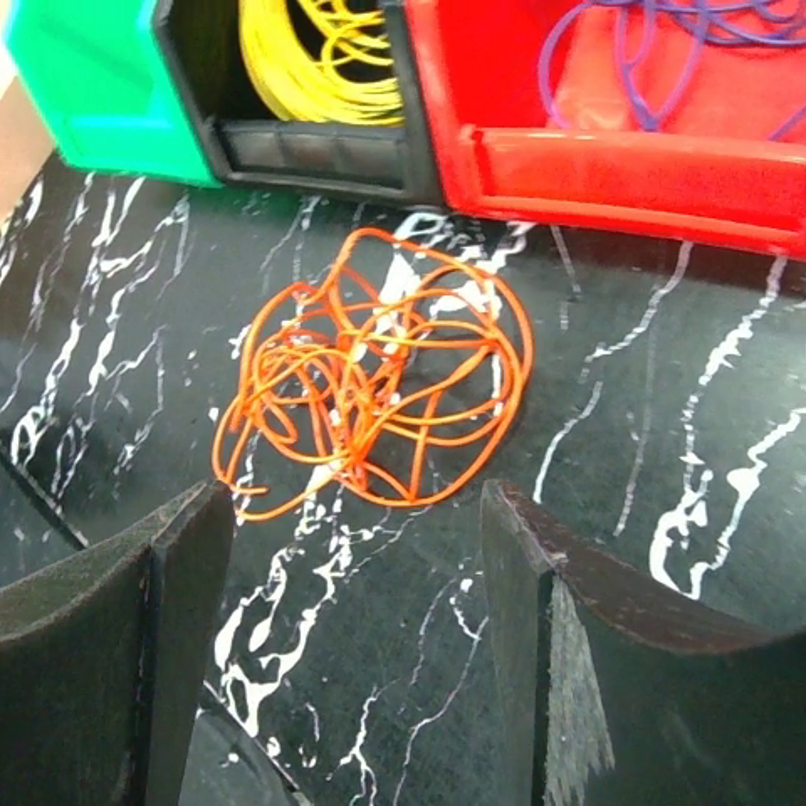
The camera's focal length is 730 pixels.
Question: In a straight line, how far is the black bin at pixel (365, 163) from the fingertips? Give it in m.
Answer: The black bin at pixel (365, 163) is located 0.145 m from the end effector's fingertips.

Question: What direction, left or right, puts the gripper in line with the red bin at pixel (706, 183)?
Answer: Aligning the TCP with the red bin at pixel (706, 183) requires a shift to the right.

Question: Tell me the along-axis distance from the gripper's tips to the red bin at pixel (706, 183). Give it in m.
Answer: The approach depth from the fingertips to the red bin at pixel (706, 183) is about 0.078 m.

